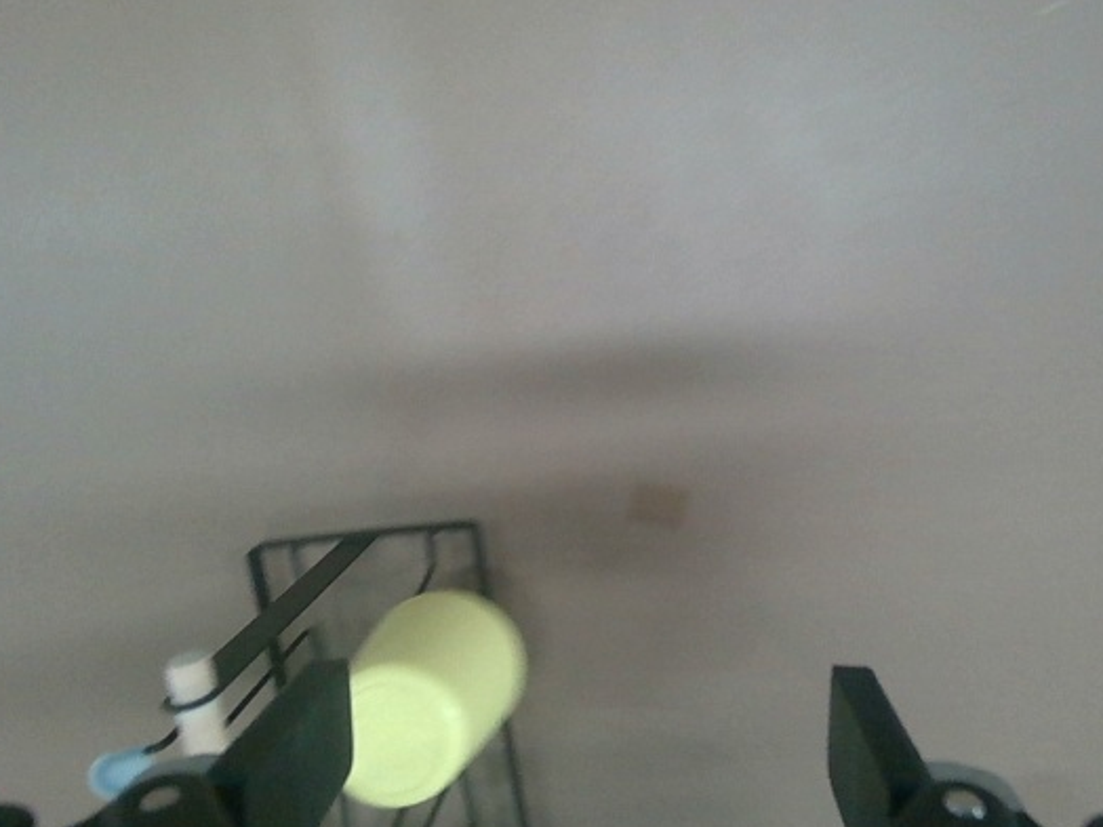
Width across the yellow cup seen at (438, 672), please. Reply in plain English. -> The real-world width of the yellow cup seen at (438, 672) is close to 6.4 cm.
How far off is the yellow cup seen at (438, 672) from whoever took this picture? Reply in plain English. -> Judging by eye, the yellow cup seen at (438, 672) is 32.1 cm from the camera.
